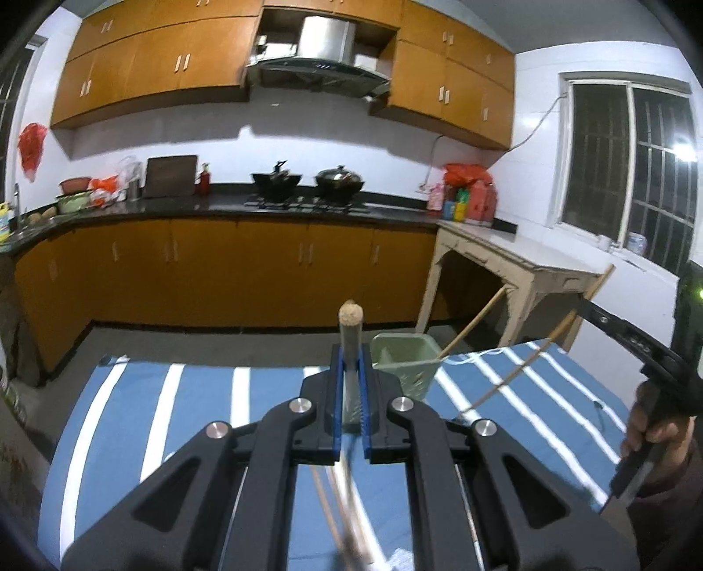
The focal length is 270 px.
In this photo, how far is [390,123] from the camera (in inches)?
70.91

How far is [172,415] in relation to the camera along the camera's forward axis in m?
0.32

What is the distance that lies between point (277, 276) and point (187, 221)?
600mm

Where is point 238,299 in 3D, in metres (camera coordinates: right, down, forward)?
(-0.650, 0.074, 1.471)

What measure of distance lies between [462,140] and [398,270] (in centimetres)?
136.2

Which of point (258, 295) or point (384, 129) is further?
point (384, 129)

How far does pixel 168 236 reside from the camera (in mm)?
1197

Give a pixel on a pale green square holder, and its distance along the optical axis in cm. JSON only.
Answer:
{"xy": [404, 365], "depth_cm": 33.0}

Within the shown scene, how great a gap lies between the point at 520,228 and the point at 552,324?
30.65 inches

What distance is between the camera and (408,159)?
1.96m

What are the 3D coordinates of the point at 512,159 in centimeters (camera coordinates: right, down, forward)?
(133.0, -104.6, 174.5)

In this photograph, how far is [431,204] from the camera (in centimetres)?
208.1

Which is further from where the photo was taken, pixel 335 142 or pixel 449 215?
pixel 449 215

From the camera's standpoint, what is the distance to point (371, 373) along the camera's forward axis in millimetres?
98

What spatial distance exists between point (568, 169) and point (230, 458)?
2.23m

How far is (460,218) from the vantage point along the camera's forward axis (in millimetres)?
2003

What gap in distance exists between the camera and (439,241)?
61.84 inches

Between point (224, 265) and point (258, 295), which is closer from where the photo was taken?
point (224, 265)
